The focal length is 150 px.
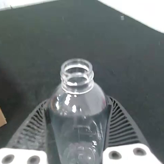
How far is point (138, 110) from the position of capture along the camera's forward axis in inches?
8.07

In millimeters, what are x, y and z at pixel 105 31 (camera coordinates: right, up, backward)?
(52, 109, -336)

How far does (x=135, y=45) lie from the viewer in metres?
0.308

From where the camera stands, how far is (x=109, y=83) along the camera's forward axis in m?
0.235

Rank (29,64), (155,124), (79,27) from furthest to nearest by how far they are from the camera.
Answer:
(79,27) > (29,64) > (155,124)

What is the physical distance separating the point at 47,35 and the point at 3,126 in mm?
197

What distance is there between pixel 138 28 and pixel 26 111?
297 millimetres

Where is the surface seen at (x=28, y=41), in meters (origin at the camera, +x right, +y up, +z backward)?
(-0.100, 0.076, -0.295)

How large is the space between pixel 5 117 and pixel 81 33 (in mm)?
216

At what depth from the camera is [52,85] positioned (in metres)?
0.228

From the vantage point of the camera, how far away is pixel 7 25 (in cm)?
32.7

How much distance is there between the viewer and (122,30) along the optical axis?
345 mm

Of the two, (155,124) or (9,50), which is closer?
(155,124)

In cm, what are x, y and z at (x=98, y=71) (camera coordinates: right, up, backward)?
(2.6, 1.7, -25.2)

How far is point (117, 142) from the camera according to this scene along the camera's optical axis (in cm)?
8.8

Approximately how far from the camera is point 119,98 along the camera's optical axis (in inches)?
8.53

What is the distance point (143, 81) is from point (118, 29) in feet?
0.516

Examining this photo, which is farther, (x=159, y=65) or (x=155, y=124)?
(x=159, y=65)

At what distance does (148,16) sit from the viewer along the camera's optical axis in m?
0.406

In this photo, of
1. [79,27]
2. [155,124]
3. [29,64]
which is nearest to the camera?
[155,124]

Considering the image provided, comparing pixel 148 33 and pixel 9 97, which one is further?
pixel 148 33

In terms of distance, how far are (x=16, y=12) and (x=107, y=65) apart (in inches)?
10.33
